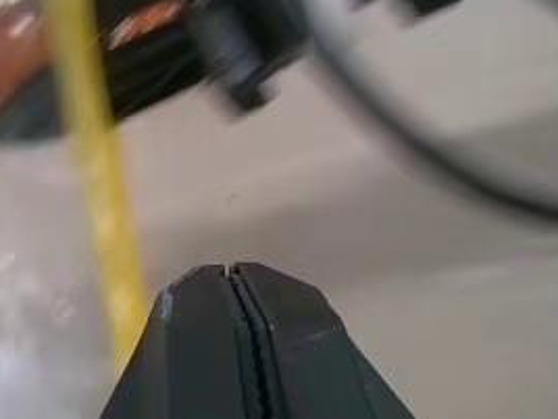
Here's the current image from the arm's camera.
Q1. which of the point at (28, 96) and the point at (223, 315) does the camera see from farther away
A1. point at (28, 96)

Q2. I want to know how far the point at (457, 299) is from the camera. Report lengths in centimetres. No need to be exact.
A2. 24

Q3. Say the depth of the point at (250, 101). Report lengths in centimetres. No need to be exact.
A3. 22

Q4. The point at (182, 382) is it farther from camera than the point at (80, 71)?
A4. no

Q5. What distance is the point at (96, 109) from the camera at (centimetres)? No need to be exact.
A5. 21

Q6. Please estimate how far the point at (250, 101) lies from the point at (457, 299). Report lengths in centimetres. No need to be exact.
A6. 8

